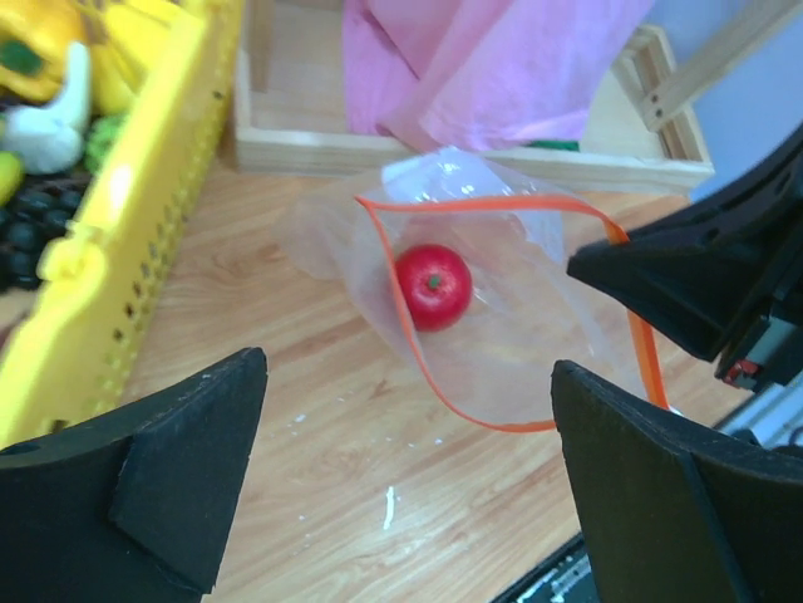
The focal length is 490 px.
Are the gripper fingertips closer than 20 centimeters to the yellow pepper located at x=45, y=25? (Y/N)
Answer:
N
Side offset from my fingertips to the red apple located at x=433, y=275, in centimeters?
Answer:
1.6 centimeters to the right
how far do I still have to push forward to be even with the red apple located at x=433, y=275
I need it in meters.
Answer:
0.203 meters
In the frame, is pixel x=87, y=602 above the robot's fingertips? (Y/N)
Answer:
N
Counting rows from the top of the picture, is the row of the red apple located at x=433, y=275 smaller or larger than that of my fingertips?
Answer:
smaller
